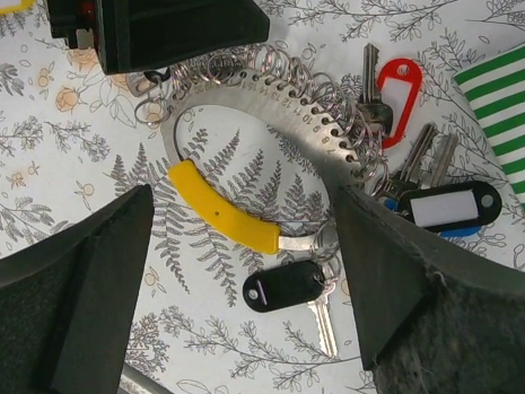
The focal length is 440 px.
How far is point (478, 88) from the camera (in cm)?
20.9
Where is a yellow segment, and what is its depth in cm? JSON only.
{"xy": [259, 234], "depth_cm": 25.0}
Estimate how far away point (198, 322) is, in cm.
26.4
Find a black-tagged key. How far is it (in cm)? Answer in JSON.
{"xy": [291, 285], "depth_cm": 24.2}
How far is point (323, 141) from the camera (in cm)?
24.2
